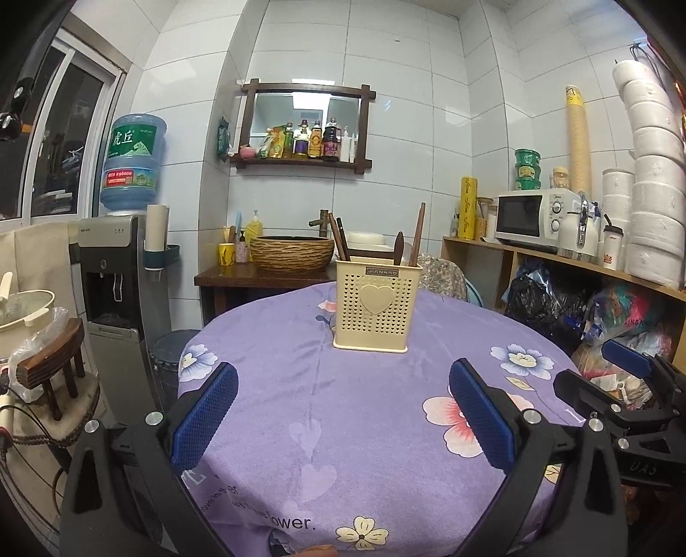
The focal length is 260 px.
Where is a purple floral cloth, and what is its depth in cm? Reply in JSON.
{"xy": [365, 428], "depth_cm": 26.4}
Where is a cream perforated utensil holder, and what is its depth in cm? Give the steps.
Pixel: (375, 306)
Opposite edges: (336, 302), (413, 307)
Size in pixels = sqrt((413 - 336)^2 + (307 - 302)^2) = 77 px
Physical size ≈ 12.9 cm
Depth = focal length * physical size / size in pixels = 260 * 12.9 / 77 = 43.6 cm
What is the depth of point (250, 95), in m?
1.149
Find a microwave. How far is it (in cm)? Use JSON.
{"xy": [532, 216], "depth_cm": 90.1}
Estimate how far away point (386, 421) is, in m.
0.276
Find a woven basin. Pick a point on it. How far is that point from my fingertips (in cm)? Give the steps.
Where the fingertips would meet: at (343, 355), depth ≈ 13.1 cm
Woven basin: at (291, 253), depth ≈ 101.3 cm
Forward = object depth - fingertip depth = 101.3 - 13.1 = 88.2 cm
Right of the fingertips ≈ -20.3 cm
Down from the fingertips ≈ -16.8 cm
Distance = sqrt(forward^2 + right^2 + down^2) = sqrt(88.2^2 + (-20.3)^2 + (-16.8)^2) = 92.1 cm
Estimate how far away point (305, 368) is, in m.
0.380
